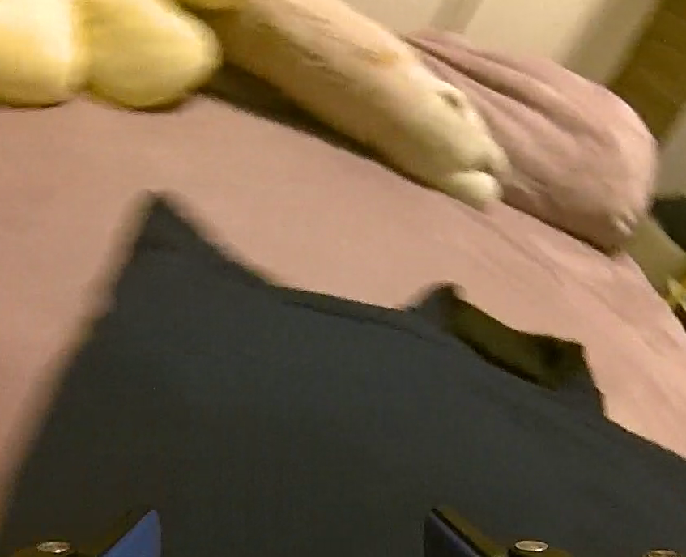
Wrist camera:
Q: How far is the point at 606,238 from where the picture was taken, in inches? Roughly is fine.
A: 38
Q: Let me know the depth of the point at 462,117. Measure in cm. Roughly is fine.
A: 77
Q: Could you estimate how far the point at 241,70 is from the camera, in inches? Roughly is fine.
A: 29
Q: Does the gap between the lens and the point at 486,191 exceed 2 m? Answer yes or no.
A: No.
